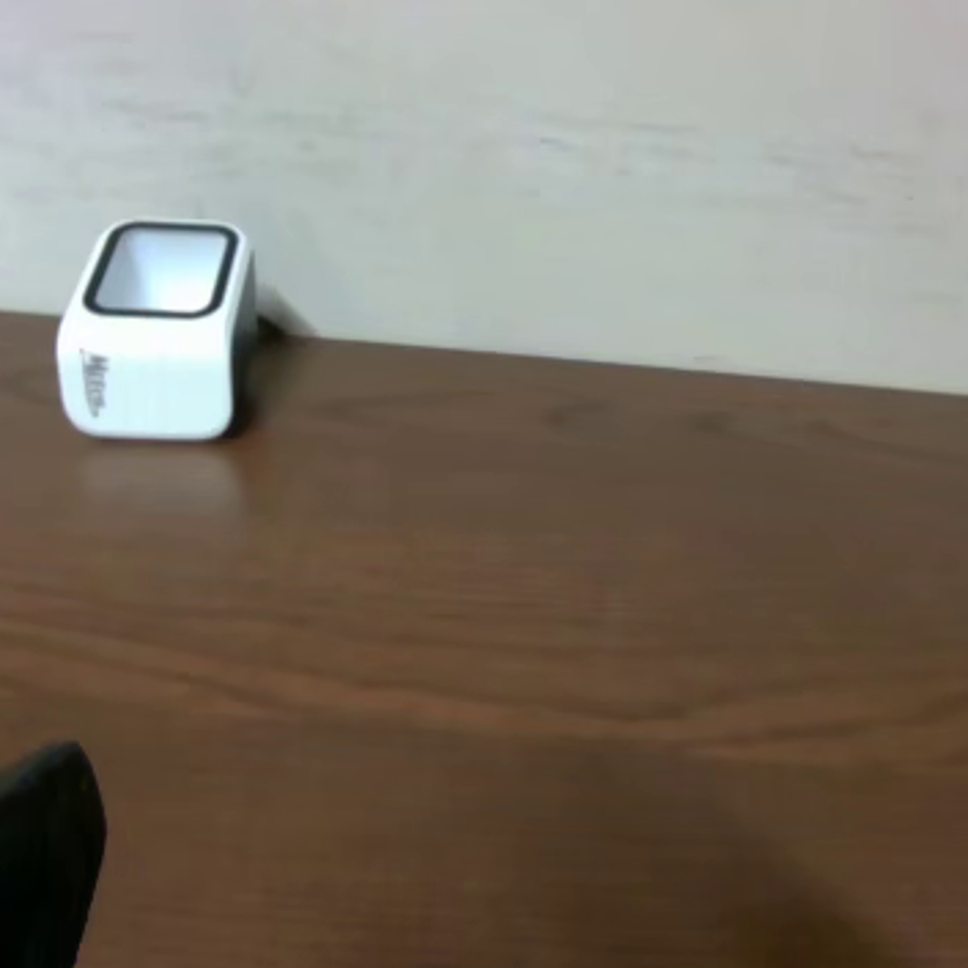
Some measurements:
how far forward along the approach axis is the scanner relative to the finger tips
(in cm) ~36.8 centimetres
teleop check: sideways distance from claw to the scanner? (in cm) Left: 19.2 centimetres
